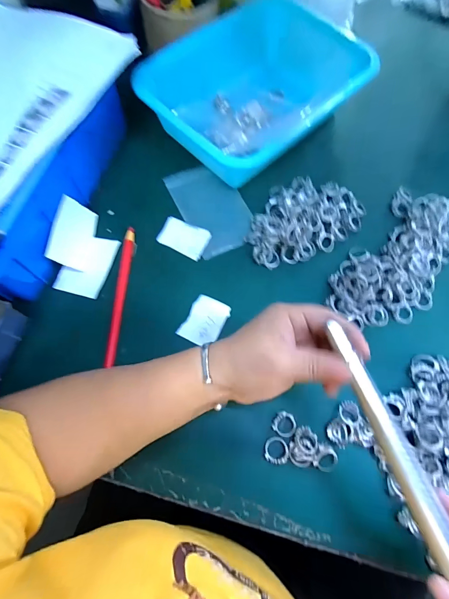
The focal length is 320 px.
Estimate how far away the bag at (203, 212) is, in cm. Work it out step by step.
Edges: (191, 168), (234, 249)
Physical size ≈ 11.3 cm
Size in pixels = √((234 − 191)² + (249 − 168)²) = 92 px
Distance from the camera = focal length × physical size / size in pixels = 320 × 11.3 / 92 = 39.3 cm
